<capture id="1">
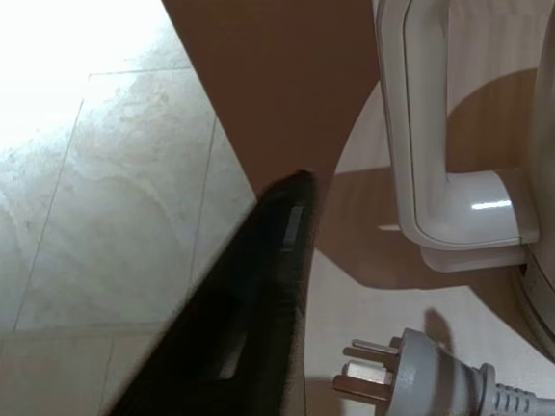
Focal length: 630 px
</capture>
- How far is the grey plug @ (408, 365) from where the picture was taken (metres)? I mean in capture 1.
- 0.21 m
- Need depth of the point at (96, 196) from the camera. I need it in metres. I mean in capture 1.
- 1.31 m
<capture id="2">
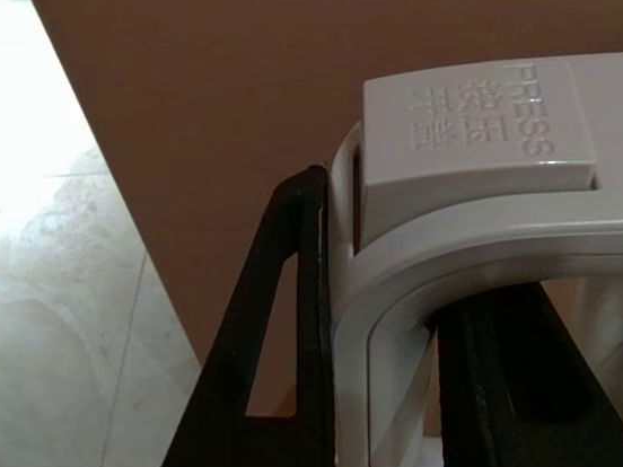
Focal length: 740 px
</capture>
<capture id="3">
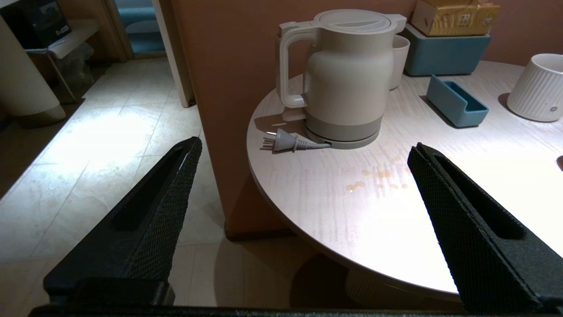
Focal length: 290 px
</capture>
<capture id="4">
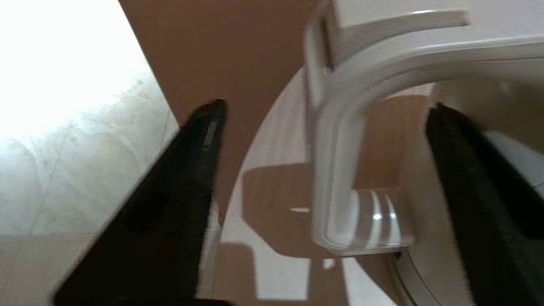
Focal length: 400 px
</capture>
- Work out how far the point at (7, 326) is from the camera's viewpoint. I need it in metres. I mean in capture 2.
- 1.21 m
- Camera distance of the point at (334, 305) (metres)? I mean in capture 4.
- 0.22 m
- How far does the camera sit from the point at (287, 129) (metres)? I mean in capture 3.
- 0.53 m
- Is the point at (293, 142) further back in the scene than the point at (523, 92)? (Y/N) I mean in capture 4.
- Y
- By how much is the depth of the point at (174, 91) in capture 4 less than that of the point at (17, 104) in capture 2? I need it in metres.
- 0.97 m
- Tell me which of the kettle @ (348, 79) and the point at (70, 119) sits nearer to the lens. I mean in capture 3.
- The kettle @ (348, 79)
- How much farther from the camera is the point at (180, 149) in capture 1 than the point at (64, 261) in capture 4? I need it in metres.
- 0.28 m
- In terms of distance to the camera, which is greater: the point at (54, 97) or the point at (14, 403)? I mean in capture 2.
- The point at (54, 97)
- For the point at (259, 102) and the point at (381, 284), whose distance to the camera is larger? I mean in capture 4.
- The point at (259, 102)
